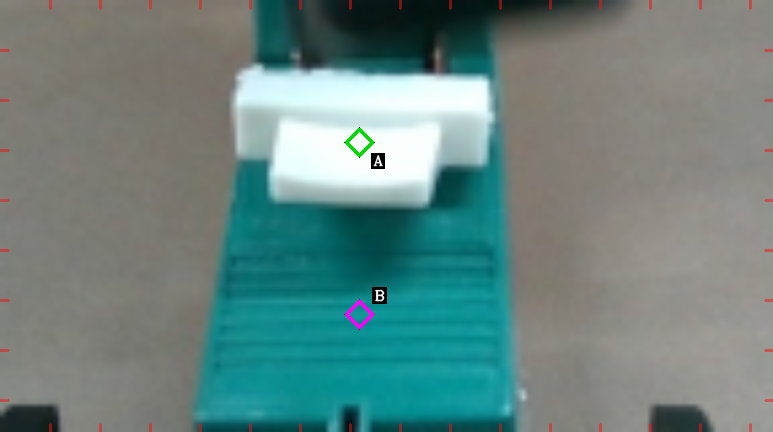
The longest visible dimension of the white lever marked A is 4 cm.
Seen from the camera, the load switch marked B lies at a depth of 14 cm.
